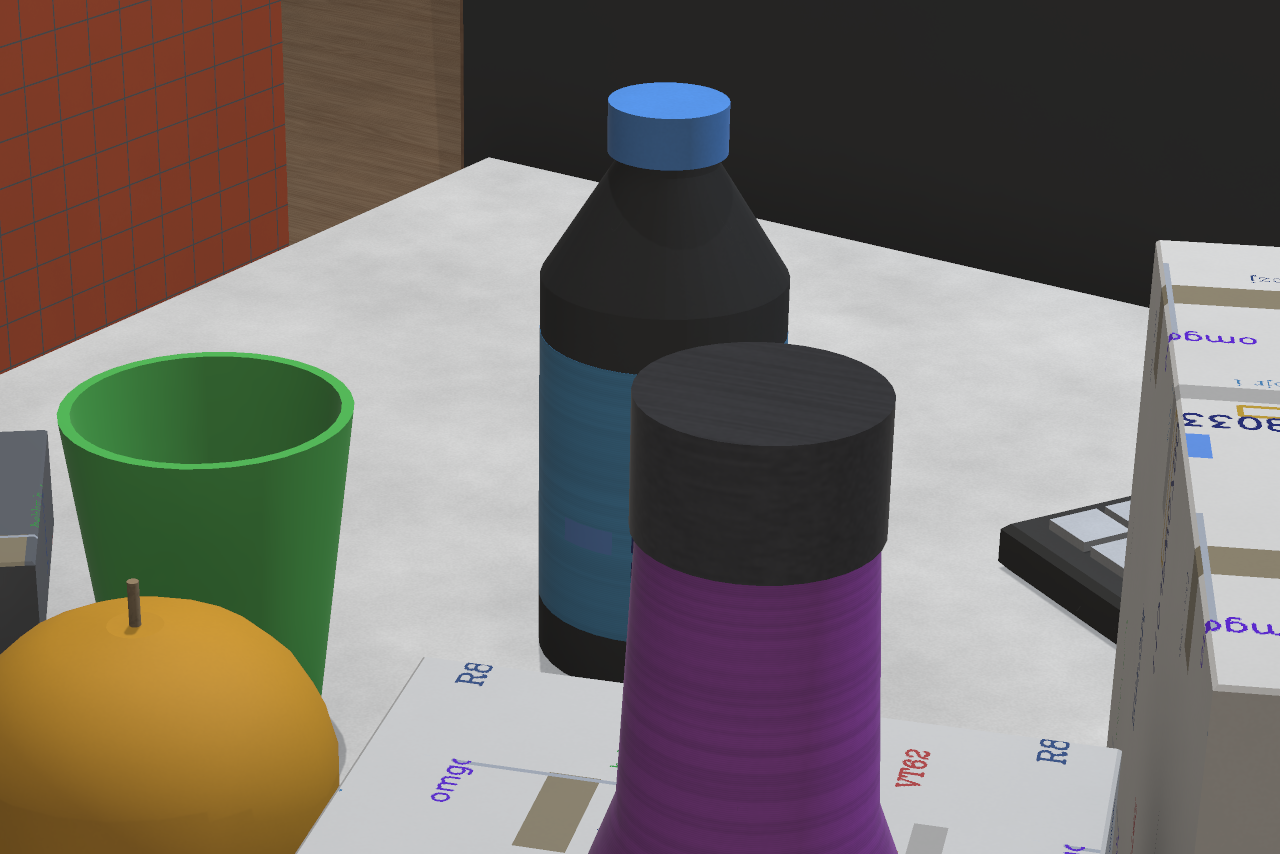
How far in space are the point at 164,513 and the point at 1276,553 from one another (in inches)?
10.95

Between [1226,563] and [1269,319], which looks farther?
[1269,319]

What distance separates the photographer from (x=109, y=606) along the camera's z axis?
1.986 feet

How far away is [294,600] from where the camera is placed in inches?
26.73

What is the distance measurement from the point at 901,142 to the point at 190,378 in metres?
0.38

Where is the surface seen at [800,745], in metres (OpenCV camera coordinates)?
(0.018, 0.036, 0.324)

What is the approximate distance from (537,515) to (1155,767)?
0.32 meters

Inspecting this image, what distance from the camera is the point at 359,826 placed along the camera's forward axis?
502 mm

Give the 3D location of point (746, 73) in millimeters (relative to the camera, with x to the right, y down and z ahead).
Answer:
(39, -130, 1043)

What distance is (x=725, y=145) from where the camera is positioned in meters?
0.70

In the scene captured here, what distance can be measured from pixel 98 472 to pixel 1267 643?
306mm

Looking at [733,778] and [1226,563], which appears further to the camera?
[1226,563]

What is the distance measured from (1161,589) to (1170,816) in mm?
63

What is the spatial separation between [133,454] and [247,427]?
1.15 inches

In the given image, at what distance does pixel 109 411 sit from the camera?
69.9 centimetres

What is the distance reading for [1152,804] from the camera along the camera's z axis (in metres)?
0.54

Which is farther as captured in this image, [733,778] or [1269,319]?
[1269,319]

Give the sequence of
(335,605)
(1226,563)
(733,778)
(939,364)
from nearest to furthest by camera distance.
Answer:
(733,778), (1226,563), (335,605), (939,364)

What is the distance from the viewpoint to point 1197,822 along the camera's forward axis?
1.475ft

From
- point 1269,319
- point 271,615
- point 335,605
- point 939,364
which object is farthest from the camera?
point 939,364

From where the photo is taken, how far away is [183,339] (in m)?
0.94

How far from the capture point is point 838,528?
1.035ft

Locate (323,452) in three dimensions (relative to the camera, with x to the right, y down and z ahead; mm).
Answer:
(-74, 6, 666)
